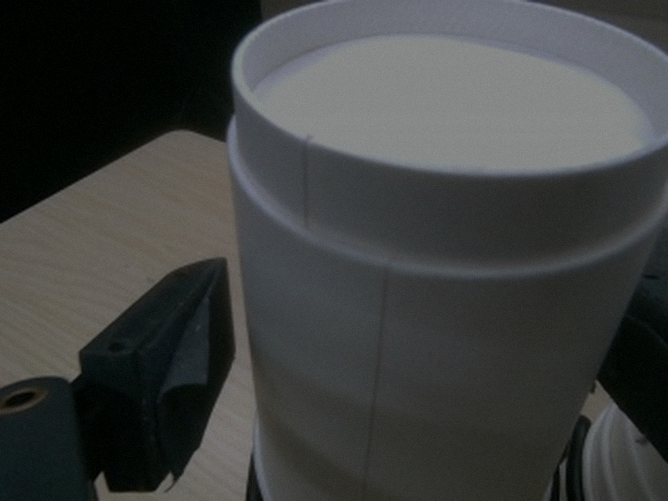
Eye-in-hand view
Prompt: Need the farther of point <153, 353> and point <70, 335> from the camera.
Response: Probably point <70, 335>.

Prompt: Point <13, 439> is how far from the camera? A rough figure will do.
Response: The camera is 5 centimetres from point <13, 439>.

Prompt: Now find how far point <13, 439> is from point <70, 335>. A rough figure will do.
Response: Somewhere around 35 centimetres.

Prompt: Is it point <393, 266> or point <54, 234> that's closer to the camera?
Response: Point <393, 266> is nearer.

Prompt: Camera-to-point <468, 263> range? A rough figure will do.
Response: The depth is 5 centimetres.

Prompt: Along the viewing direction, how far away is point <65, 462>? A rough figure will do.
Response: Looks like 5 centimetres.

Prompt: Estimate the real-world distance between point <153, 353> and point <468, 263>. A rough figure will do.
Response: ~5 centimetres

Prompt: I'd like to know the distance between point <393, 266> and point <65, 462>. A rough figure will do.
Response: Just about 4 centimetres.

